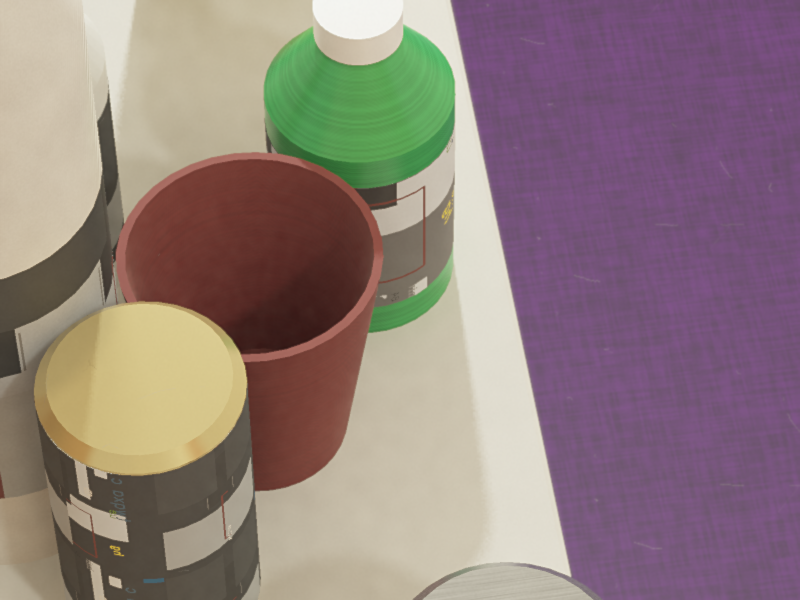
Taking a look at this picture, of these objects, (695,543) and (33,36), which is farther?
(695,543)

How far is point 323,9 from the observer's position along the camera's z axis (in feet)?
3.563

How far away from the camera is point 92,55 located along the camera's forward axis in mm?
1105

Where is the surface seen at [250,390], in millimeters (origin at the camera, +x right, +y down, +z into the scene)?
(-49, 30, 1070)

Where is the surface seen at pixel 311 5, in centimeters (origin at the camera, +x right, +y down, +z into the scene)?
(-3.4, -11.4, 127.3)

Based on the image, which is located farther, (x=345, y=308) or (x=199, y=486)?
(x=345, y=308)

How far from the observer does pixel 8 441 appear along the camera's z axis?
1060 millimetres

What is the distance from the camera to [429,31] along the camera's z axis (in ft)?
4.150

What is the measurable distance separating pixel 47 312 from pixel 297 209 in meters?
0.127

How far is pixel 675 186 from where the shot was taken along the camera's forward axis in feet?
7.299

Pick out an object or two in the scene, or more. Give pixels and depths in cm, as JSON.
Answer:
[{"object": "cup", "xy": [267, 290], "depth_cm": 114.7}, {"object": "bottle", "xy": [376, 137], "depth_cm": 109.9}]

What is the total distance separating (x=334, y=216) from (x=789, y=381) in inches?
41.61

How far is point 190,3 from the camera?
127.4 cm

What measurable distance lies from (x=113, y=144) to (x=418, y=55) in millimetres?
116

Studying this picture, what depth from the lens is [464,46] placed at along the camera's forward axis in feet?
7.556

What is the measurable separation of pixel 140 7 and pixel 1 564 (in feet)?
0.850

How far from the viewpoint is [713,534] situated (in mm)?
2053
